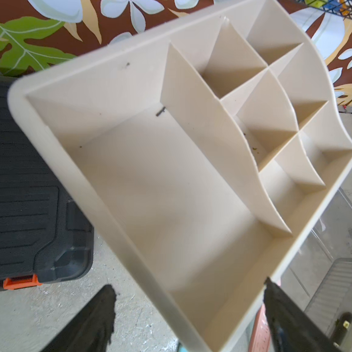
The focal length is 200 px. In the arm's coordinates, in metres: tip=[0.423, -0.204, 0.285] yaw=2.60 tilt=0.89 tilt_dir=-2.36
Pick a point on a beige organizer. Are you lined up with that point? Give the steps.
Beige organizer: at (155, 190)
Spot straight below the gripper: (176, 288)
Gap right in the picture ≈ -0.016 m
Gap up in the picture ≈ 0.060 m
Picture right, in the arm's axes = (cos(yaw), sin(yaw)) = (cos(2.60), sin(2.60)) = (-0.857, 0.516)
Picture up, in the arm's axes = (-sin(yaw), cos(yaw)) = (-0.516, -0.857)
Move = gap right * picture right + gap up * picture up = -0.016 * (-0.857, 0.516) + 0.060 * (-0.516, -0.857) = (-0.017, -0.060) m
Target = tip + move = (0.423, -0.204) + (-0.017, -0.060) = (0.406, -0.264) m
Length of the move = sqrt((-0.017)^2 + (-0.060)^2) = 0.062 m
Lined up (within 0.02 m)? 0.062 >= 0.02, so no
